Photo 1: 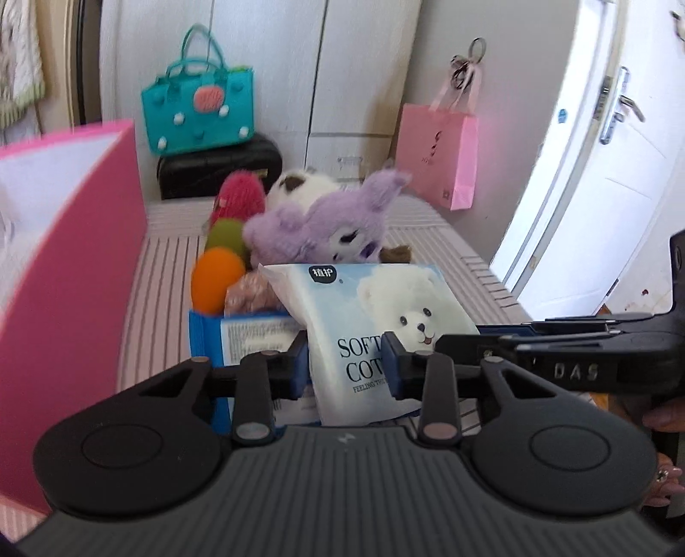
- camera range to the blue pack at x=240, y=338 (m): 0.169
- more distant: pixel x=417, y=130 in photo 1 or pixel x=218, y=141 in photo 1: pixel x=417, y=130 in photo 1
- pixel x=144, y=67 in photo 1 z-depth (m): 0.666
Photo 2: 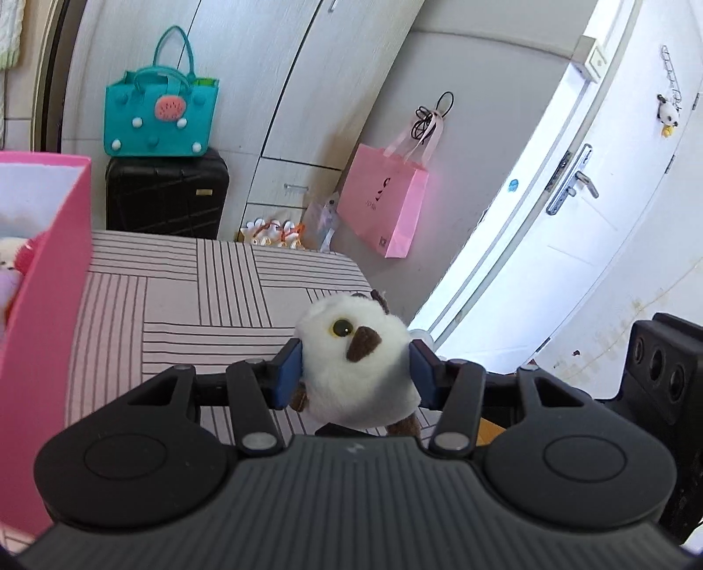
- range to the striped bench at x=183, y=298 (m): 0.293
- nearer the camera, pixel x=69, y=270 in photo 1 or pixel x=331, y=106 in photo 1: pixel x=69, y=270 in photo 1
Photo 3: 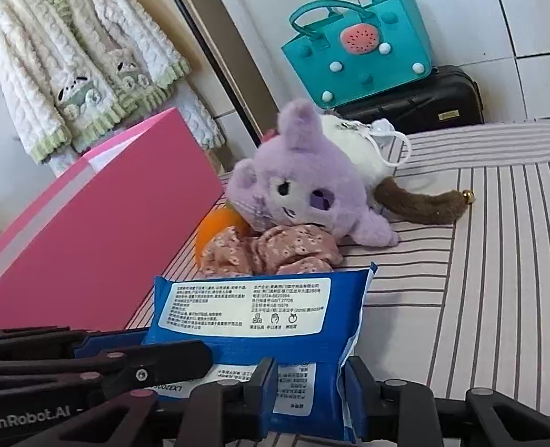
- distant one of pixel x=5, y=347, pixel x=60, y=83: pixel x=60, y=83
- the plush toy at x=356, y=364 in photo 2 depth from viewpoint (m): 0.145
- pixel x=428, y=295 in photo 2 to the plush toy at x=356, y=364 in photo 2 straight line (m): 0.745
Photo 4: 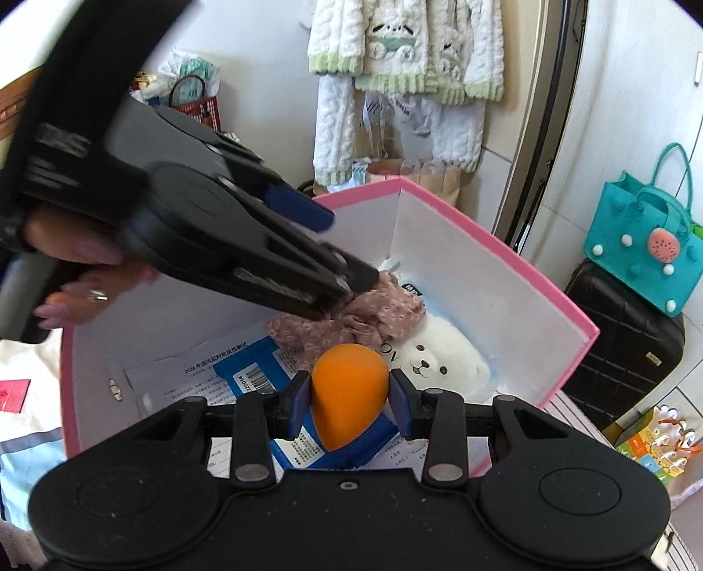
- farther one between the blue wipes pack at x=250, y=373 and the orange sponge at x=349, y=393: blue wipes pack
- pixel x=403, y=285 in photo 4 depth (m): 0.300
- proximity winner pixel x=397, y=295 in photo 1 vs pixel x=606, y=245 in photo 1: pixel x=397, y=295 in photo 1
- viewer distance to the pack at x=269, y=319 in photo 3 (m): 0.165
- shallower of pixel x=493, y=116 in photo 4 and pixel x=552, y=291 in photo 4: pixel x=552, y=291 in photo 4
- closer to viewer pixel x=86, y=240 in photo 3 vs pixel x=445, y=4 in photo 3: pixel x=86, y=240 in photo 3
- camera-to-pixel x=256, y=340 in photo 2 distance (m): 0.294
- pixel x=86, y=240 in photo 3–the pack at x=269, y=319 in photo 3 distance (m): 0.191
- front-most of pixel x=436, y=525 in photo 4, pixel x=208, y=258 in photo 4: pixel x=436, y=525 in photo 4
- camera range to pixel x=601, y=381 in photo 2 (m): 1.193
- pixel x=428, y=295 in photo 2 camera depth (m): 0.863
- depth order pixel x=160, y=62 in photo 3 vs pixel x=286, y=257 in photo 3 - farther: pixel x=160, y=62 in photo 3
